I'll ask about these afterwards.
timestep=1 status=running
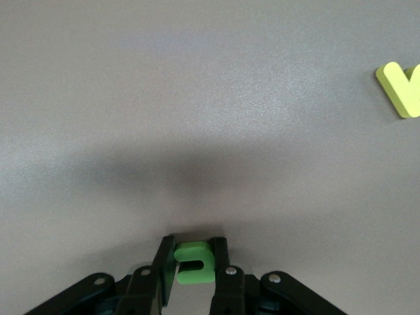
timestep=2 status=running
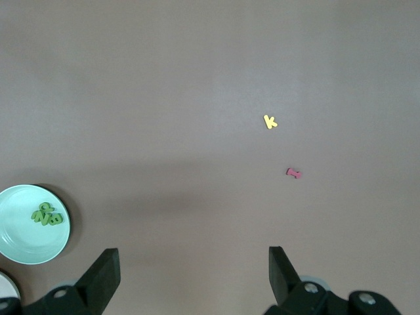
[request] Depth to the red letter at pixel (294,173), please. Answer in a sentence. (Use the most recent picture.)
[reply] The red letter at pixel (294,173) has a depth from the camera of 607 mm.
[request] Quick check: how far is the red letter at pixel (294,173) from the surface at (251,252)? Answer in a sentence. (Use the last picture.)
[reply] The estimated distance from the surface at (251,252) to the red letter at pixel (294,173) is 226 mm.
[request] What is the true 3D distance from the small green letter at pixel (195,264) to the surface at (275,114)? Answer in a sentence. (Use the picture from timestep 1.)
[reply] From the small green letter at pixel (195,264) to the surface at (275,114) it is 102 mm.
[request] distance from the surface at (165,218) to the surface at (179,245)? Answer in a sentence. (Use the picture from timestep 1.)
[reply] Going straight from the surface at (165,218) to the surface at (179,245) covers 18 mm.
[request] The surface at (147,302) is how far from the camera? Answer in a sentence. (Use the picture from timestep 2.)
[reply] The surface at (147,302) sits 655 mm from the camera.
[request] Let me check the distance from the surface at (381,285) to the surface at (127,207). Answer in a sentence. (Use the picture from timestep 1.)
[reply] As the crow flies, the surface at (381,285) to the surface at (127,207) is 163 mm.
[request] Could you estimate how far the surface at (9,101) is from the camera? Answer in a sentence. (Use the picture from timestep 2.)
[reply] The range from the camera to the surface at (9,101) is 599 mm.
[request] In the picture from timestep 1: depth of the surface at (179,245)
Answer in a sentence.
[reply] The distance from the camera to the surface at (179,245) is 155 mm.
